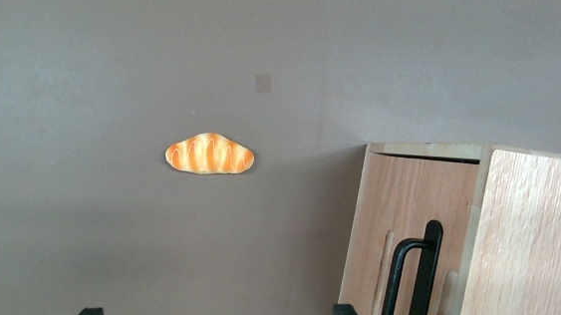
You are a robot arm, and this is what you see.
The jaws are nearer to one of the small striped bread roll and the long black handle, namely the long black handle.
